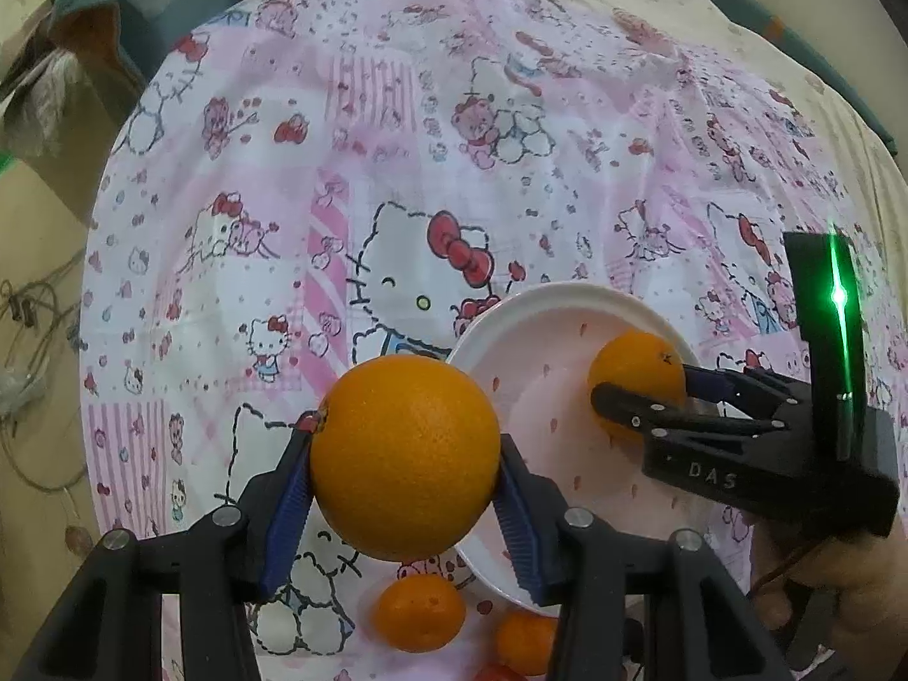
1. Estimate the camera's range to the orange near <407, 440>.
9.3cm
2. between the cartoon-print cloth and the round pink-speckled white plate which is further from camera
The cartoon-print cloth
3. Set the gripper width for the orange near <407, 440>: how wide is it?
5.0cm
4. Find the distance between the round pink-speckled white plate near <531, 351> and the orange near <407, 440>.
15.9cm
